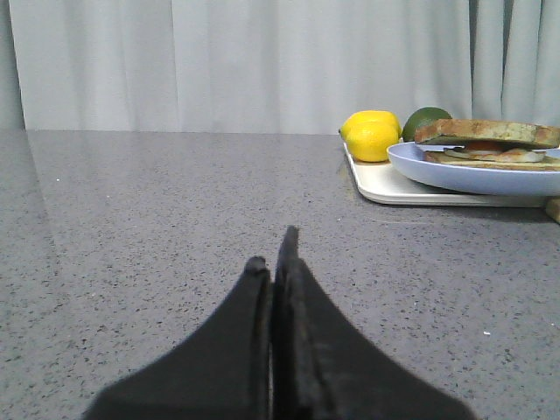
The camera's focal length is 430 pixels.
Reading the photo left to right like a line of English text, do you come to the yellow lemon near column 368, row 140 after or before the photo's centre?
after

If the robot grabbed at the view's centre and missed the yellow lemon, on which side of the yellow lemon did that attempt land, left or right?
left

Right or left: which direction should I push the green fruit near column 423, row 117 to widen its gap from the photo's centre line?
right

